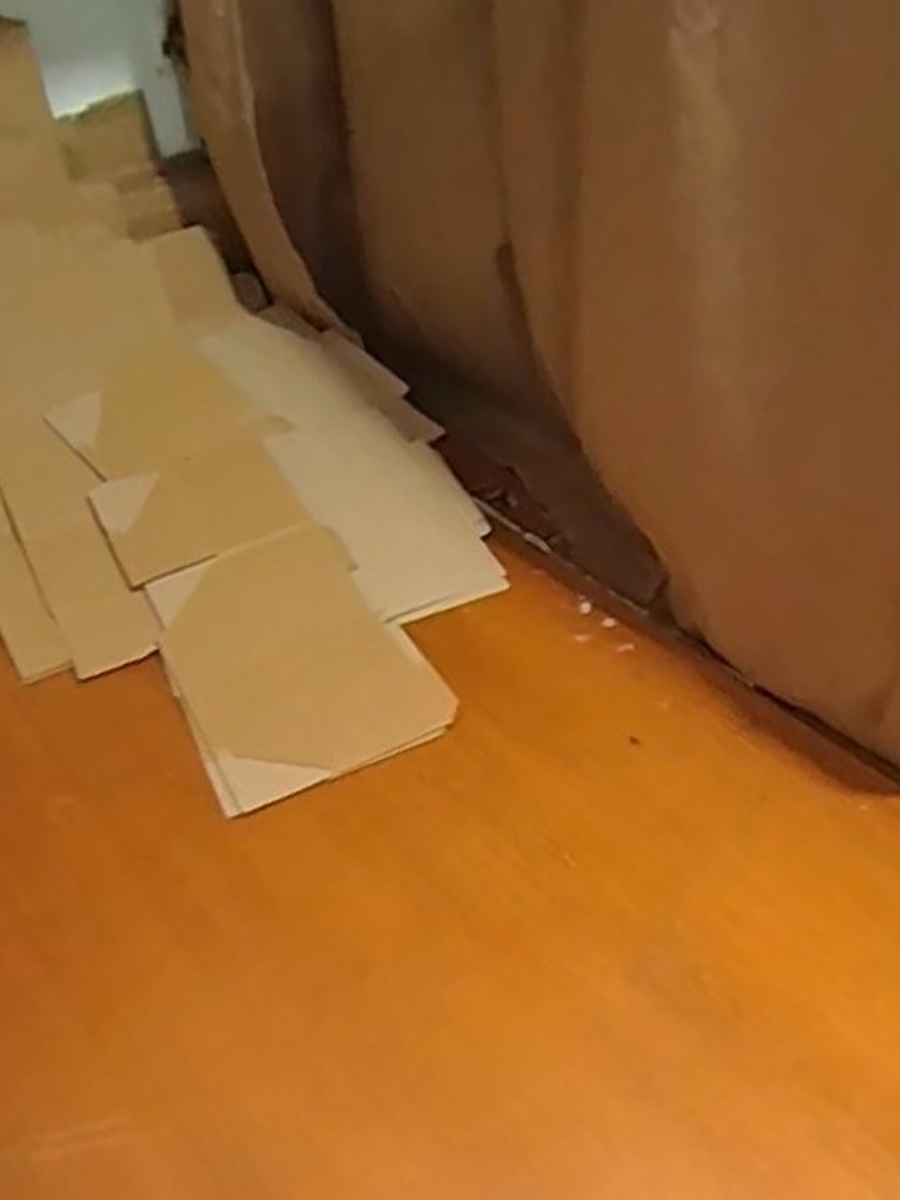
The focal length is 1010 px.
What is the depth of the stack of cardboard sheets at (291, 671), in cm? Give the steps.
Edge pixels: (212, 790), (453, 694)
Actual span ≈ 22.4 cm
Span in pixels = √((453 − 212)² + (790 − 694)²) = 259 px
Distance from the camera = focal length × actual span / span in pixels = 1010 × 22.4 / 259 = 87.4 cm
